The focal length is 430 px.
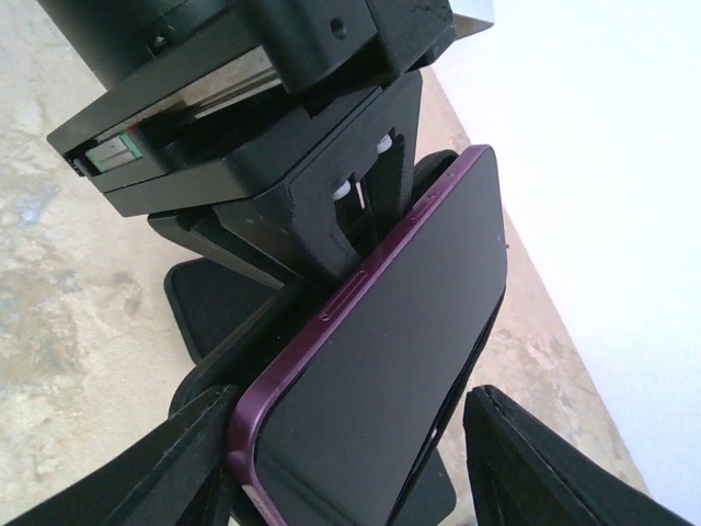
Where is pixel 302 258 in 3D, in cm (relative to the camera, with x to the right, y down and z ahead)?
(-1.1, -0.1, 9.6)

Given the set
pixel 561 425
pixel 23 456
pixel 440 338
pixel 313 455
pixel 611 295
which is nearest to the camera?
pixel 313 455

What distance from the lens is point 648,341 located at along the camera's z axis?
49.3cm

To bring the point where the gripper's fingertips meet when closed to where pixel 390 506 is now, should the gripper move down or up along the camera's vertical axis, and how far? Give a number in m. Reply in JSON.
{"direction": "down", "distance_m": 0.038}

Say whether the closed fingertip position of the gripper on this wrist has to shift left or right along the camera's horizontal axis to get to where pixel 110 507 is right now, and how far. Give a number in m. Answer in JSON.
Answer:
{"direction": "left", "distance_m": 0.030}

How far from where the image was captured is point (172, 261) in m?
0.298

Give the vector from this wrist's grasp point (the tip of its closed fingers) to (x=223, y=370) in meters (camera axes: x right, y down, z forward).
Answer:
(-0.029, -0.008, 0.001)

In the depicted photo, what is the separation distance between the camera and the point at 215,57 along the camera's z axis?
0.061 m

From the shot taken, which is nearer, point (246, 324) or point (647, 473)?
point (246, 324)

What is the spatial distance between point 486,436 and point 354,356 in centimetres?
3.4

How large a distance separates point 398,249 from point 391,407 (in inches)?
1.73

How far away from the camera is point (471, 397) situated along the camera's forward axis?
9.6 cm

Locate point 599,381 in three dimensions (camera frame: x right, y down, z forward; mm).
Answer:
(320, 155, 546)

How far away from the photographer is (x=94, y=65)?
85mm

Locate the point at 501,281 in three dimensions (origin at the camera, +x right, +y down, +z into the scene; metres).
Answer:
(0.066, 0.009, 0.187)

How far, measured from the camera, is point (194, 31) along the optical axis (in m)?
0.063

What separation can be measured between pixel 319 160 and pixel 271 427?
0.176ft

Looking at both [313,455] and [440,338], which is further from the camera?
[440,338]

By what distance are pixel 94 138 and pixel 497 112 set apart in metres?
0.554

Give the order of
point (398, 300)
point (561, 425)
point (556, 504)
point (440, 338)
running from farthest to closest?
point (561, 425) → point (440, 338) → point (398, 300) → point (556, 504)

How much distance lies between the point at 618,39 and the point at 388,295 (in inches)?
19.50

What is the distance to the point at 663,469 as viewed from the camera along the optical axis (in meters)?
0.515

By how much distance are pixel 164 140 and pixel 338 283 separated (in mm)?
50

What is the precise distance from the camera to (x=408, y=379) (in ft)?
0.411

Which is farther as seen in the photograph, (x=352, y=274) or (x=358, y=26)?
(x=352, y=274)

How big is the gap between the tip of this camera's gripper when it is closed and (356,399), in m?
0.009

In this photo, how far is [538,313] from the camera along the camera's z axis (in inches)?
21.06
